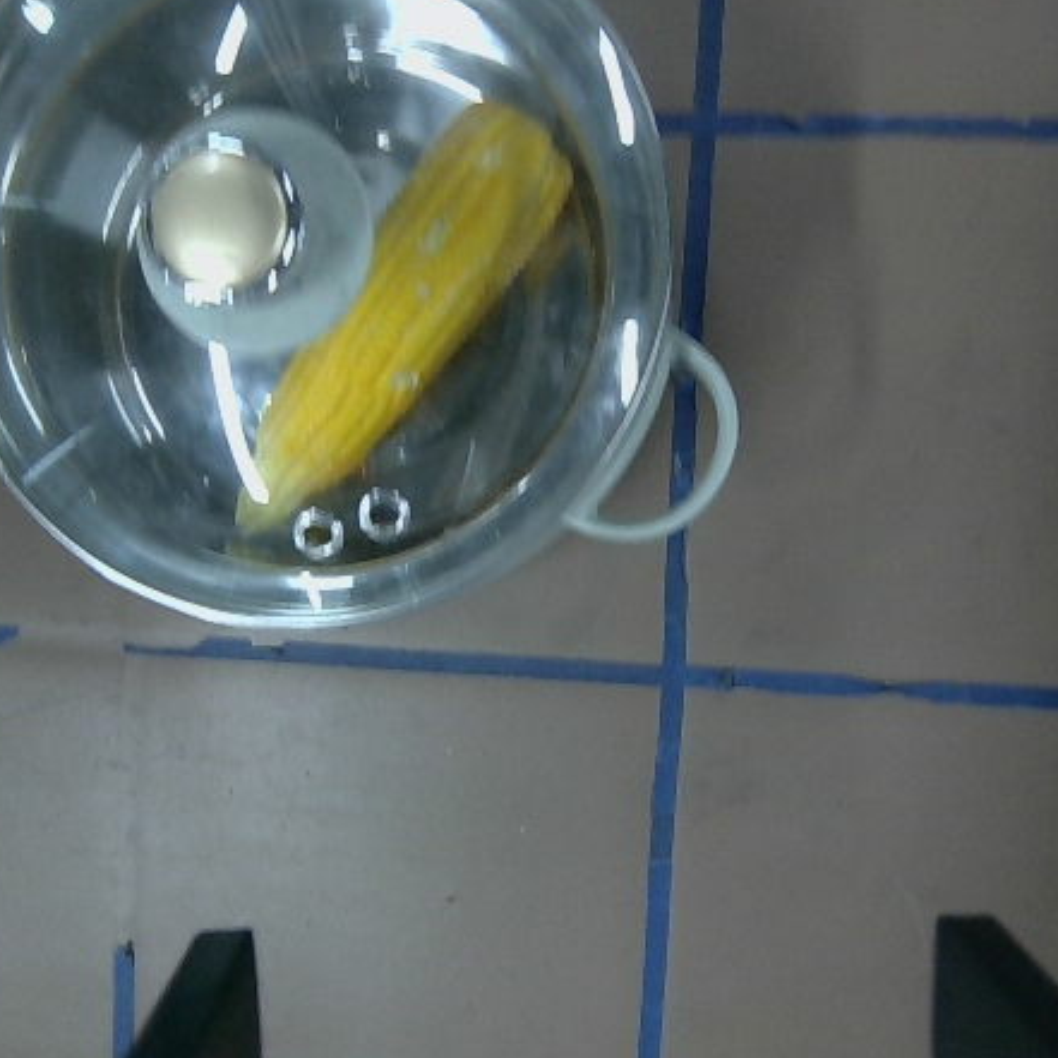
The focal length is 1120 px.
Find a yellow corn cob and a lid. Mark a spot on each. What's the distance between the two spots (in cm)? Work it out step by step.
Yellow corn cob: at (483, 197), depth ~ 38.9 cm
Lid: at (301, 274), depth ~ 30.5 cm
Gap in the image plane ~ 6.7 cm
Depth gap = 38.9 - 30.5 = 8.4 cm
Distance = sqrt(gap in the image plane**2 + depth gap**2) = sqrt(6.7**2 + 8.4**2) = 10.7 cm
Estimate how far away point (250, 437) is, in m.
0.420
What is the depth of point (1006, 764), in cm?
47.5
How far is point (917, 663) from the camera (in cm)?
47.6
